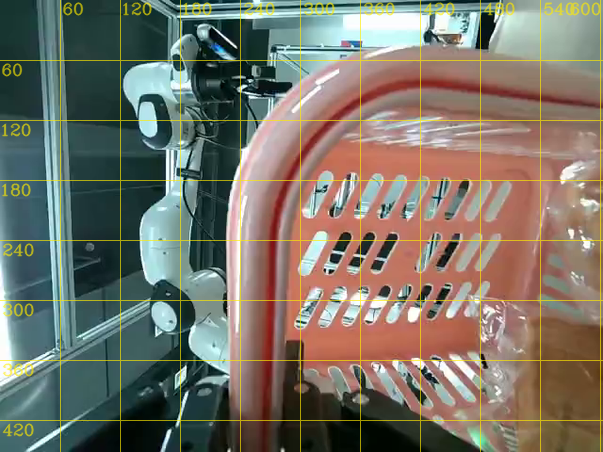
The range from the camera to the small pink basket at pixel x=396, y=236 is 9.4 inches.
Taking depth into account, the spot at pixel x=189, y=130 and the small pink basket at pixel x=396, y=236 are 22.3 inches apart.
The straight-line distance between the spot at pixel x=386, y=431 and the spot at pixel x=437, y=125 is 3.8 inches.
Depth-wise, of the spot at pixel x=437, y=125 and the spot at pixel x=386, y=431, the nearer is the spot at pixel x=386, y=431.
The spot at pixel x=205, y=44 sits 23.8 inches from the camera.
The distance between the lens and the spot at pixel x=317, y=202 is 8.9 inches.
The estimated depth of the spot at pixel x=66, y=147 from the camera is 37.5 inches.
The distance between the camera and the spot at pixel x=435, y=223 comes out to 9.4 inches.
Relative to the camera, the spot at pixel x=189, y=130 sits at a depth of 27.4 inches.
